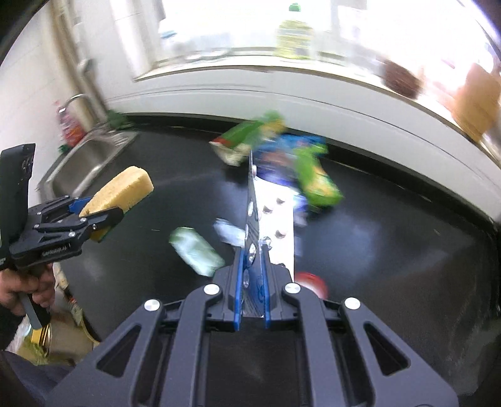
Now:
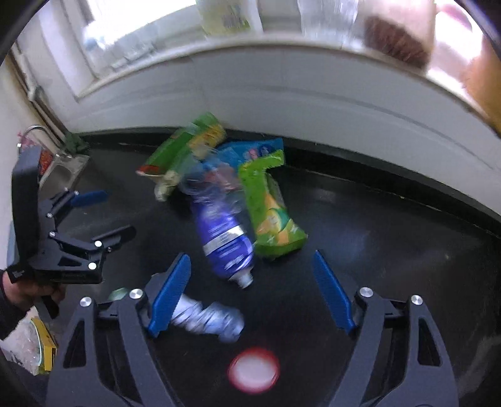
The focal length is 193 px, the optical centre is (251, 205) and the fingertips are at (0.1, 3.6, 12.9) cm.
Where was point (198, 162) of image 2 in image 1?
[263, 142]
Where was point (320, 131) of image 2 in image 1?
[351, 136]
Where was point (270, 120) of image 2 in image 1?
[317, 123]
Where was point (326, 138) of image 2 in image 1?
[354, 141]
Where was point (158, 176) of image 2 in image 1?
[229, 148]
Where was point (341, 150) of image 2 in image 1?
[365, 150]
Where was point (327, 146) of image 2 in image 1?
[354, 147]
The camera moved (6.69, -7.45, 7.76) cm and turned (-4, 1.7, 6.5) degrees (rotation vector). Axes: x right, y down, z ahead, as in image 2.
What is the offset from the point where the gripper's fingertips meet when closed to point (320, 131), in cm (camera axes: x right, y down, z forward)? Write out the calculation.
Match in image 1: (351, 136)
Lens distortion: too large to triangulate
Depth by eye: about 21.7 cm
Right of the camera: about 8.6 cm
Down from the camera: about -9.2 cm
Offset = (right, down, depth) - fingertips = (8.6, -9.2, 21.7) - (0.1, 3.6, 12.9) = (8.5, -12.8, 8.8) cm
Between the fingers? no
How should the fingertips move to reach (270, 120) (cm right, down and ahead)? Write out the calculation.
Match in image 1: (317, 123)
Lens distortion: too large to triangulate
Depth by eye: about 23.3 cm
Right of the camera: about 2.5 cm
Down from the camera: about -11.0 cm
Offset = (right, down, depth) - fingertips = (2.5, -11.0, 23.3) - (0.1, 3.6, 12.9) = (2.4, -14.6, 10.4) cm
Between the fingers? no
